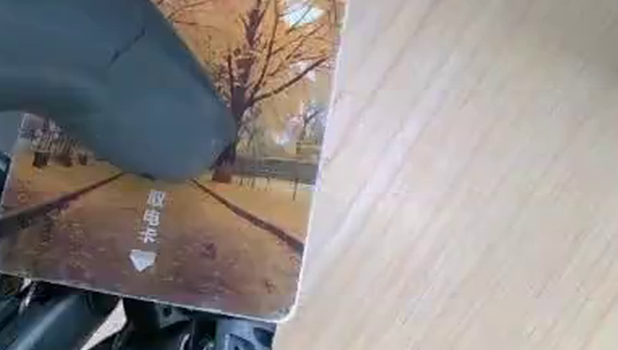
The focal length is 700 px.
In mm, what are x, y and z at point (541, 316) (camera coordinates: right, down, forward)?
(84, 52, 264)

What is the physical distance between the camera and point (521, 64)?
25.5 centimetres

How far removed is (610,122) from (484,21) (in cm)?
6.4

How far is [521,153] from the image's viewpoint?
0.256 m

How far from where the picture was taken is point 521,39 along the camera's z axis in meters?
0.255

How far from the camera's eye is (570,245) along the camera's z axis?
267 mm

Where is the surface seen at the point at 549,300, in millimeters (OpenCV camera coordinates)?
(86, 46, 265)

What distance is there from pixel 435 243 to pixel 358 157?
1.65 inches

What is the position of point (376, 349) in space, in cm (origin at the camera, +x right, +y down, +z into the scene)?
(2.2, 5.9, 23.7)

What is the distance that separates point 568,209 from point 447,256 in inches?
2.05

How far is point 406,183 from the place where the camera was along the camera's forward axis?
238mm

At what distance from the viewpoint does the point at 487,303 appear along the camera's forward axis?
0.254 meters

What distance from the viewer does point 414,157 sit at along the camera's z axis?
0.783 ft

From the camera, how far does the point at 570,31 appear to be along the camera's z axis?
10.34 inches

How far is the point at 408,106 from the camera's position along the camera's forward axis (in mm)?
237
